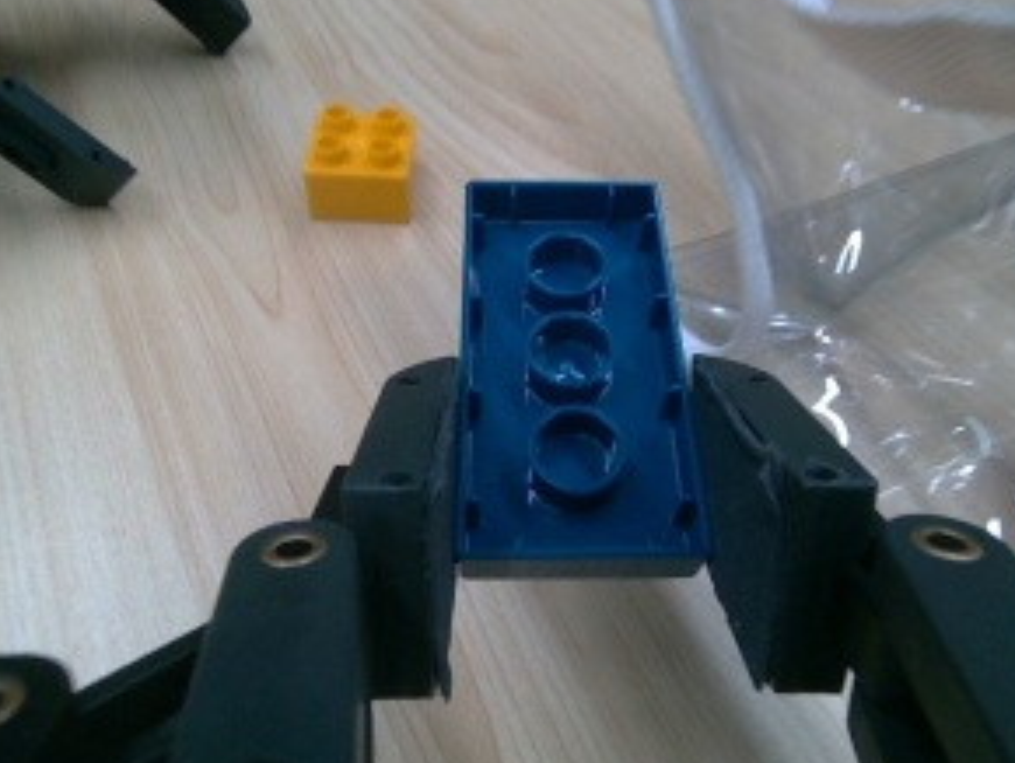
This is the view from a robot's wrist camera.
Query: If the yellow square brick at pixel (362, 145) and the blue brick at pixel (579, 467) swapped places, would the yellow square brick at pixel (362, 145) end up closer to the camera than it is now?
Result: yes
Query: Applying a synthetic depth-of-field filter focused right near the lens, which would lose more detail, the blue brick at pixel (579, 467) or the yellow square brick at pixel (362, 145)?
Result: the yellow square brick
Query: If the yellow square brick at pixel (362, 145) tows the blue brick at pixel (579, 467) behind it, which way is the pair heading in the image, right or left?
Result: left
Query: If the arm picks up objects in order from the left of the image to the right, which does it grab first, the blue brick at pixel (579, 467) or the yellow square brick at pixel (362, 145)?
Result: the yellow square brick
